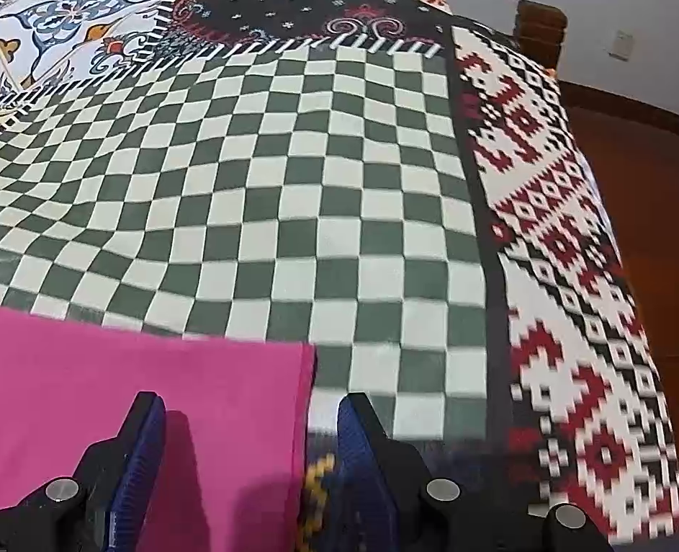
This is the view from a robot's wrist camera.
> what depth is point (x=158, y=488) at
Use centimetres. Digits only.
10.5
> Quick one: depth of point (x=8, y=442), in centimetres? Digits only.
10.4
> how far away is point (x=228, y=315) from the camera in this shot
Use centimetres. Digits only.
14.7
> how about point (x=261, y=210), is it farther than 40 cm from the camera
No.
